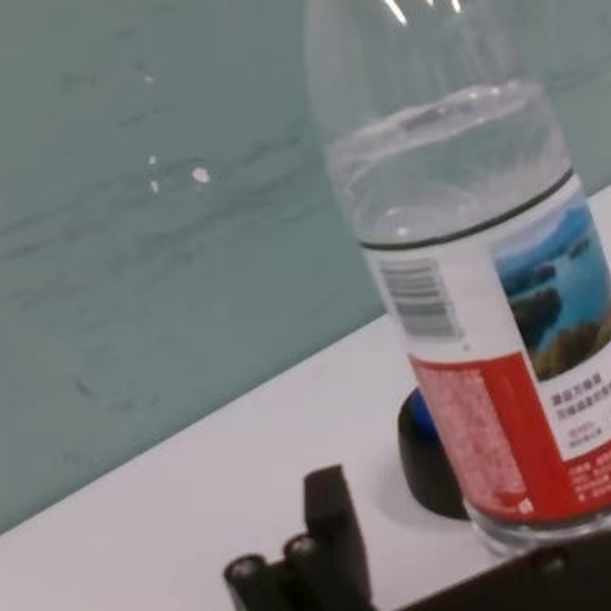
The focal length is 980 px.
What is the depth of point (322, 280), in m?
0.581
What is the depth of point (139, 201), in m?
0.527
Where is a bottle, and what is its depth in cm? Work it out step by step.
Location: (459, 195)
Edge pixels: (354, 231), (566, 151)
Apparent size = √((566 − 354)² + (231 − 151)²) = 227 px
Real size ≈ 6.1 cm
Distance from the camera = focal length × real size ÷ apparent size = 980 × 6.1 ÷ 227 = 26.3 cm
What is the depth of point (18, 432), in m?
0.512
